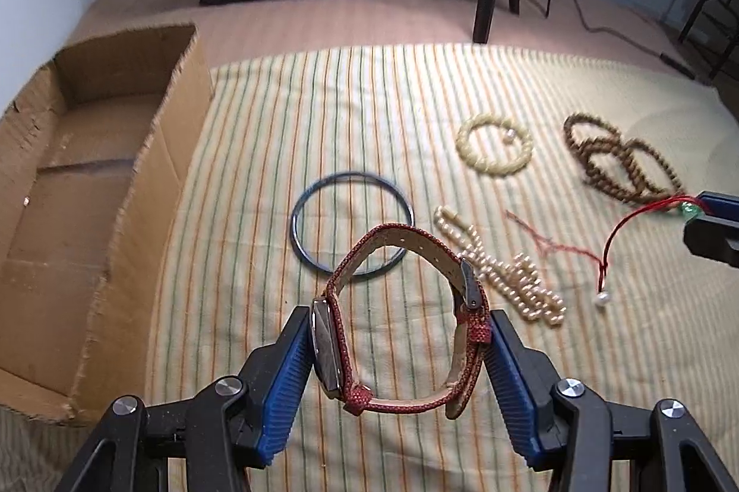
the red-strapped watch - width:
0.054 m
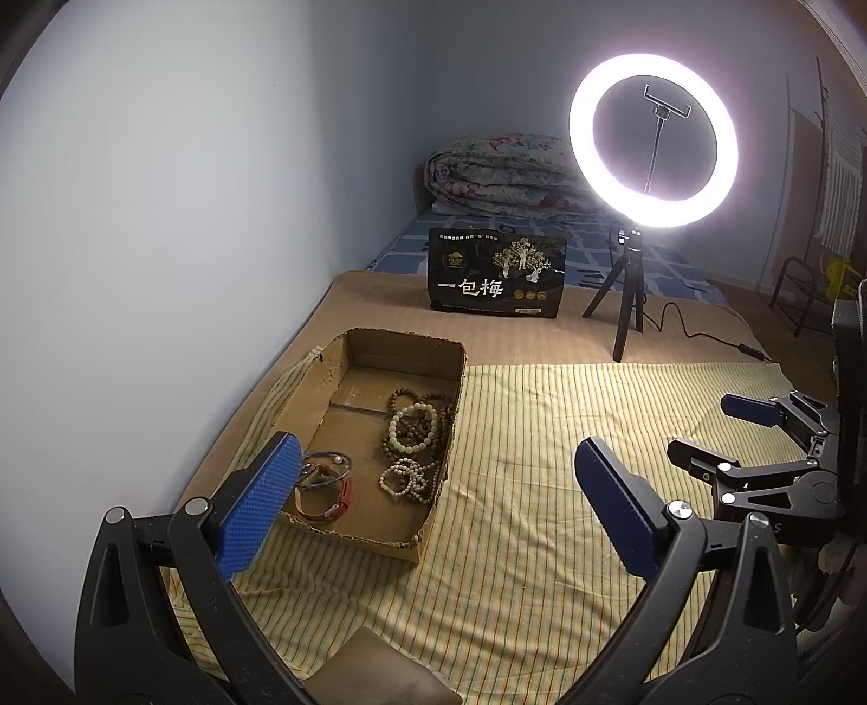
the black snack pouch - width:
0.142 m
